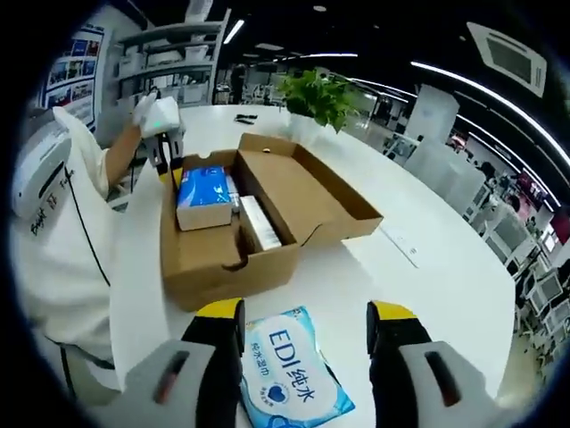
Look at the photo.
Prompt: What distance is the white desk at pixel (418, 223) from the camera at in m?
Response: approx. 0.467 metres

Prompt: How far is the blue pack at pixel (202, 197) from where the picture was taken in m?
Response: approx. 0.303 metres

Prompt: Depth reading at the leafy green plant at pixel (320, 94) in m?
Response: approx. 0.638 metres

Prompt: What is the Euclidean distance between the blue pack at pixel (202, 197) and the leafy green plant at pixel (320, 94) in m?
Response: approx. 0.630 metres

